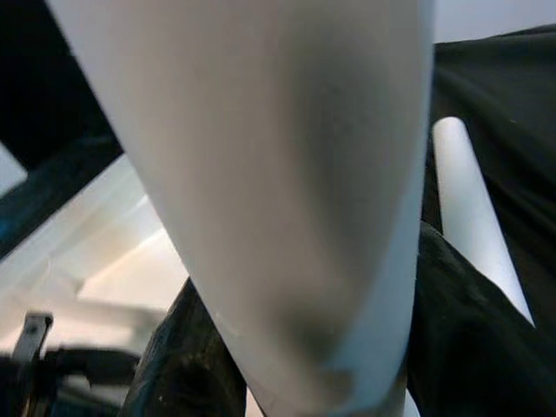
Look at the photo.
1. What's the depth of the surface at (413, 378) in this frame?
0.064 m
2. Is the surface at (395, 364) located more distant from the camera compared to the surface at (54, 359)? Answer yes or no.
no
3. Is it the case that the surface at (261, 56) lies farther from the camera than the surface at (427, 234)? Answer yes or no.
no
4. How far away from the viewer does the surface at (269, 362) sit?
0.060 m
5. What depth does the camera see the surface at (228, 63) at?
0.045 m
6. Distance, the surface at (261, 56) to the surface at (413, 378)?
0.060 m
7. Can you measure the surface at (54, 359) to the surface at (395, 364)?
0.181 m
